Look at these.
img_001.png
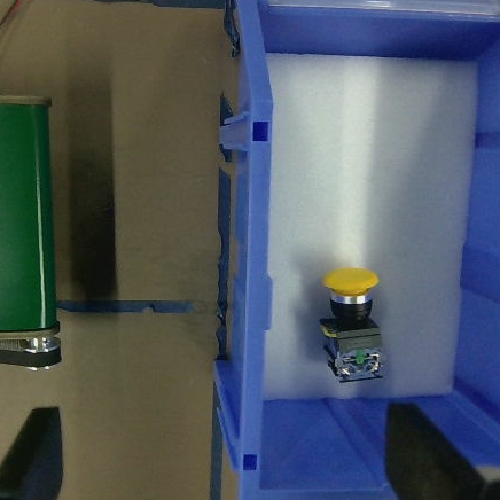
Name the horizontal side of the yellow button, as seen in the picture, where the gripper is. left
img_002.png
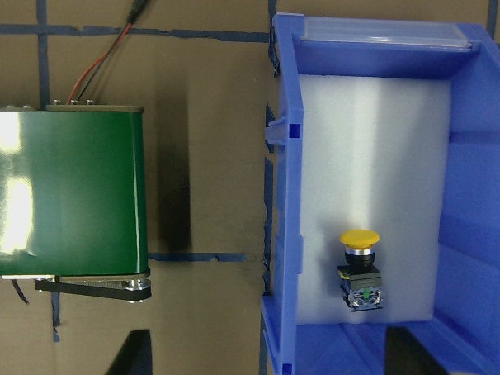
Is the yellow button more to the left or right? right
